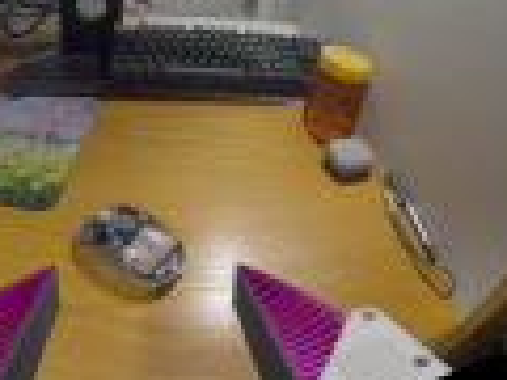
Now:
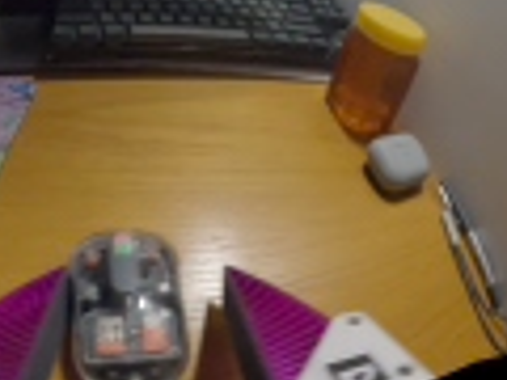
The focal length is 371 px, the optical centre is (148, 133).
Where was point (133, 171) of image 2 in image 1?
[165, 157]
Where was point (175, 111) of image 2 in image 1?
[193, 123]
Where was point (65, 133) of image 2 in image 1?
[121, 134]
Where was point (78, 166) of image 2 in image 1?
[130, 154]
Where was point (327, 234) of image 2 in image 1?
[291, 198]
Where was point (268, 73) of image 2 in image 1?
[261, 100]
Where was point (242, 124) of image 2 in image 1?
[239, 132]
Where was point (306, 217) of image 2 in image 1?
[277, 188]
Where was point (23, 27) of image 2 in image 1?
[84, 63]
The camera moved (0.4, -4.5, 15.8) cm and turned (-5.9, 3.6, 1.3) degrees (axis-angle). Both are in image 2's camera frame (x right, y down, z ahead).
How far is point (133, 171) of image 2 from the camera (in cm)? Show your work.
Same point in image 1: (165, 157)
Lens distortion: small
Without the rotation = (165, 157) rotated by (5.9, -3.6, -1.3) degrees = (142, 119)
Shift in y = 119 - 171 = -52 px
Pixels from centre = 119 - 133 = -14 px
Depth = (focal length * move down - pixels from centre * move ahead) / shift = (371 * (-4.5) - (-14) * 15.8) / (-52) = (-1669.5 - (-221.2)) / (-52) = -1448.3 / (-52) = 27.9 cm
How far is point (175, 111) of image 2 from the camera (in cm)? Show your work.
Same point in image 1: (193, 123)
Lens distortion: small
Without the rotation = (193, 123) rotated by (5.9, -3.6, -1.3) degrees = (169, 84)
Shift in y = 84 - 111 = -27 px
Pixels from centre = 84 - 133 = -49 px
Depth = (focal length * move down - pixels from centre * move ahead) / shift = (371 * (-4.5) - (-49) * 15.8) / (-27) = (-1669.5 - (-774.2)) / (-27) = -895.3 / (-27) = 33.2 cm
